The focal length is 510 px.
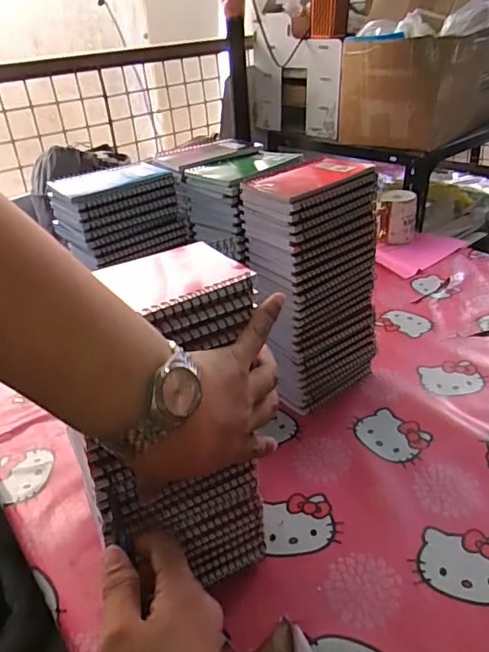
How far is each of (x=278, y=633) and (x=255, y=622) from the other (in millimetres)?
20

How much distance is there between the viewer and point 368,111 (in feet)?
3.54

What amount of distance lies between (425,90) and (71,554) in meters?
0.98

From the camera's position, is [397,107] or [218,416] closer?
[218,416]

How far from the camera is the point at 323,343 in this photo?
2.040 feet

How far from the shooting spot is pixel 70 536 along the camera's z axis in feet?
1.69

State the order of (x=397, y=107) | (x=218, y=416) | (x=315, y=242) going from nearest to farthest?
(x=218, y=416) → (x=315, y=242) → (x=397, y=107)

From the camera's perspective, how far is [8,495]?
57.1cm

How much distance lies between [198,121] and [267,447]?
108.6 centimetres

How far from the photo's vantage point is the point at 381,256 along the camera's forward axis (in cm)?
97.5

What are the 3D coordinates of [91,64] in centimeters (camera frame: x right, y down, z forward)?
(-32.5, -55.9, 106.7)

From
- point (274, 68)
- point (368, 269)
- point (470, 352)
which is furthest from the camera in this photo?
point (274, 68)

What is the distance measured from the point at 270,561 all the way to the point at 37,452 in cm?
31.3

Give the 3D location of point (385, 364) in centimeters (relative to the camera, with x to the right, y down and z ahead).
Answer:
(19.6, 5.3, 71.7)

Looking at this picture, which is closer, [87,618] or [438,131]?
[87,618]

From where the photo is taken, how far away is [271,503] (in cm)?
53.9

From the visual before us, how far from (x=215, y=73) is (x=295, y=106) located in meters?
0.22

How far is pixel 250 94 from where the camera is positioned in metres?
1.34

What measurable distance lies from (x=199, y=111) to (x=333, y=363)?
893mm

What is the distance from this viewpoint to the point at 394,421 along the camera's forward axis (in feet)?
2.06

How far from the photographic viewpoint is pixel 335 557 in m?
0.48

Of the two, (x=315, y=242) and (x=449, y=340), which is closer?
(x=315, y=242)

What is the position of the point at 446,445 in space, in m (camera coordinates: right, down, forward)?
(0.229, 0.135, 0.587)
